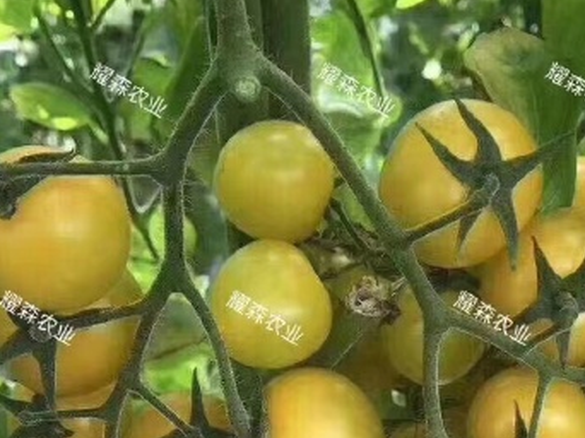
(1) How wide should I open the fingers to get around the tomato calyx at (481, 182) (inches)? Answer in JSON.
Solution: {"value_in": 1.1}
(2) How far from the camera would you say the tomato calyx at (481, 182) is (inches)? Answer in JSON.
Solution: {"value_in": 11.3}
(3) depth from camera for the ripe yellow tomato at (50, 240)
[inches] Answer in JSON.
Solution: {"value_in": 11.5}
